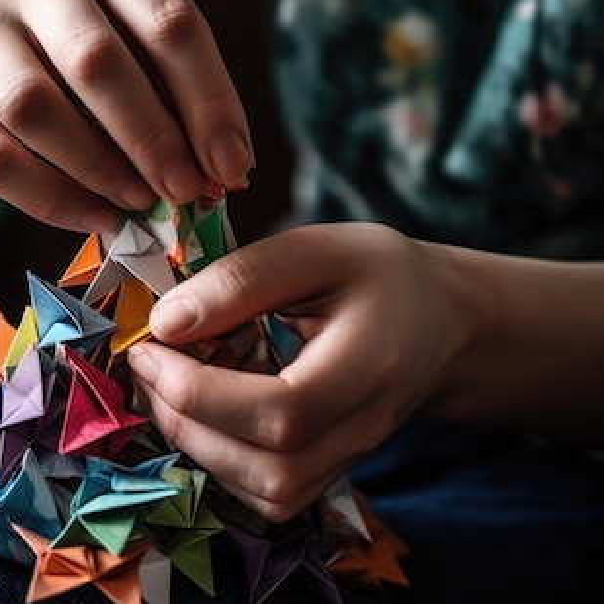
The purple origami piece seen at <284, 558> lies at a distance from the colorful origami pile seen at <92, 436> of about 91 millimeters.
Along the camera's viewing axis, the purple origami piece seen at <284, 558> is 794 millimeters out.
